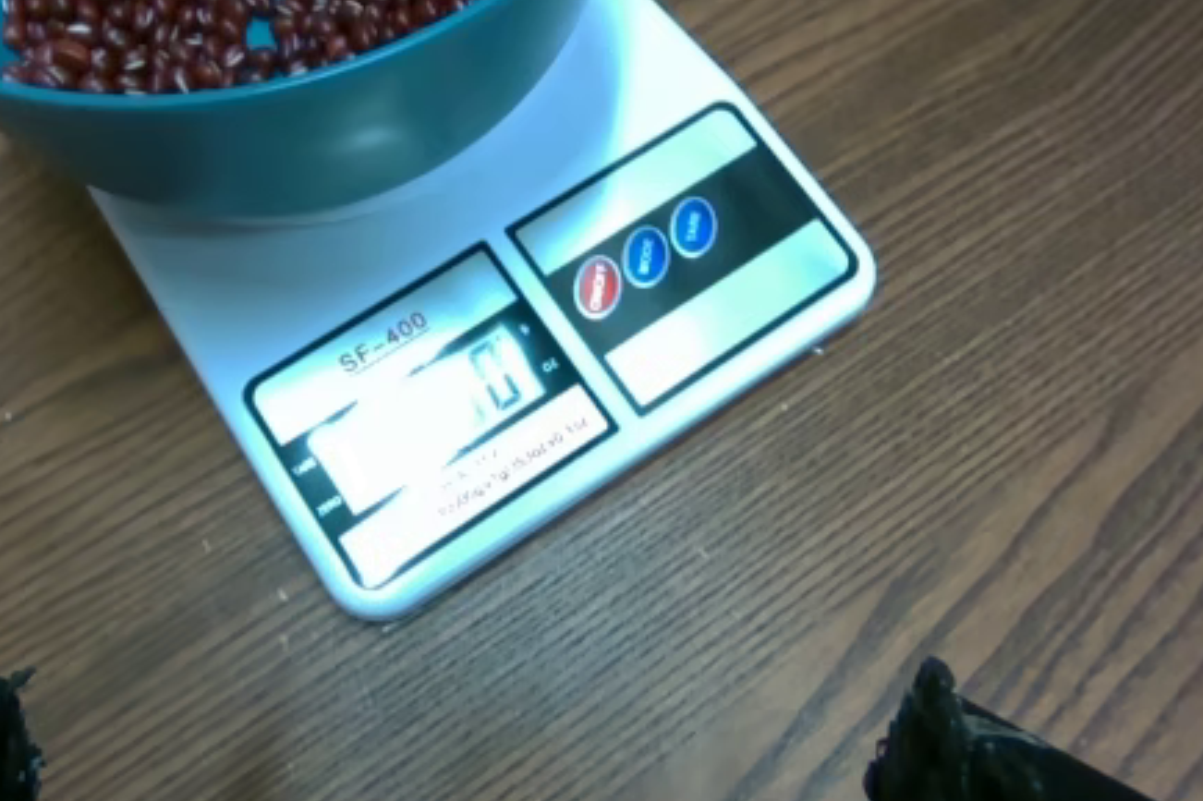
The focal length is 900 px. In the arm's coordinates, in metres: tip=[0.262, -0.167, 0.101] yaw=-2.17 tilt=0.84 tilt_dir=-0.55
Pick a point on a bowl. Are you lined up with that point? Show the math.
Bowl: pixel (306, 148)
Going straight down, the gripper lands at: (490, 756)
Offset right in the picture ≈ -0.029 m
Offset up in the picture ≈ 0.095 m
Picture right, in the arm's axes = (cos(yaw), sin(yaw)) = (cos(-2.17), sin(-2.17)) = (-0.564, -0.826)
Picture up, in the arm's axes = (-sin(yaw), cos(yaw)) = (0.826, -0.564)
Move = offset right · picture right + offset up · picture up = -0.029 · (-0.564, -0.826) + 0.095 · (0.826, -0.564) = (0.095, -0.030) m
New position = tip + move = (0.262, -0.167) + (0.095, -0.030) = (0.357, -0.197) m
Distance to move = √(0.095² + (-0.030)²) = 0.100 m
Lined up (within 0.02 m)? 0.100 ≥ 0.02, so no
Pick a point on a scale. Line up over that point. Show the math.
Scale: pixel (719, 328)
Going straight down, the gripper lands at: (490, 756)
Offset right in the picture ≈ 0.055 m
Offset up in the picture ≈ 0.093 m
Picture right, in the arm's axes = (cos(yaw), sin(yaw)) = (cos(-2.17), sin(-2.17)) = (-0.564, -0.826)
Picture up, in the arm's axes = (-sin(yaw), cos(yaw)) = (0.826, -0.564)
Move = offset right · picture right + offset up · picture up = 0.055 · (-0.564, -0.826) + 0.093 · (0.826, -0.564) = (0.046, -0.098) m
New position = tip + move = (0.262, -0.167) + (0.046, -0.098) = (0.308, -0.265) m
Distance to move = √(0.046² + (-0.098)²) = 0.108 m
Lined up already (within 0.02 m)? 0.108 ≥ 0.02, so no
